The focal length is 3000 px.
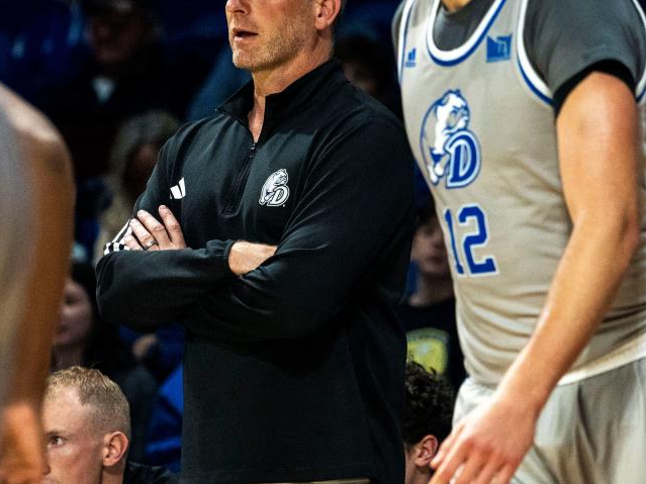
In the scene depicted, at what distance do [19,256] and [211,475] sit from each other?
15.3 ft

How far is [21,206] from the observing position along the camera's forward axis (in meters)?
2.36

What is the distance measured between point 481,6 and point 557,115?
0.53 meters

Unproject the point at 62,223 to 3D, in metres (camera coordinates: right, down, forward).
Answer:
(-0.32, -0.02, 3.62)

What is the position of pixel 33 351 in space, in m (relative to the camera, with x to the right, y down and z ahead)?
(-0.34, 0.13, 3.55)

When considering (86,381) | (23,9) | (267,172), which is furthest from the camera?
(23,9)

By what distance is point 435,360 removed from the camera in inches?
419

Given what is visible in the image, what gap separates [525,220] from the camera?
5841 mm

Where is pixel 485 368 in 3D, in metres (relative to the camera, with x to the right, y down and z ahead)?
(0.33, 0.26, 6.13)

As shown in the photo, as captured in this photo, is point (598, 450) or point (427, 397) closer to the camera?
point (598, 450)

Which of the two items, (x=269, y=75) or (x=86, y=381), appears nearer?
(x=269, y=75)

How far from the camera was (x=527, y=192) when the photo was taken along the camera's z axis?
582 cm

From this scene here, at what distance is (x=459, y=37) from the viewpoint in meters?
6.07

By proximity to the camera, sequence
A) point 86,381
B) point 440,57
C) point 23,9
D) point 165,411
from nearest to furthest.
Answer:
point 440,57 → point 86,381 → point 165,411 → point 23,9

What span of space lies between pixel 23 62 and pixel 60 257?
51.8 feet

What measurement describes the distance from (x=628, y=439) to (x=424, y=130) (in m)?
0.88

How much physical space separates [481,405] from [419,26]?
1445mm

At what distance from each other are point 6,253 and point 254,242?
16.2 feet

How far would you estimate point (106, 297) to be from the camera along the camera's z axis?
7402 millimetres

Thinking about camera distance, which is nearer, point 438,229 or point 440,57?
point 440,57

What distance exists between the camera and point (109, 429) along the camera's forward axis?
9.06 meters

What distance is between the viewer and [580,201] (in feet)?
17.6

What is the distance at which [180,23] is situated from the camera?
19.6 meters
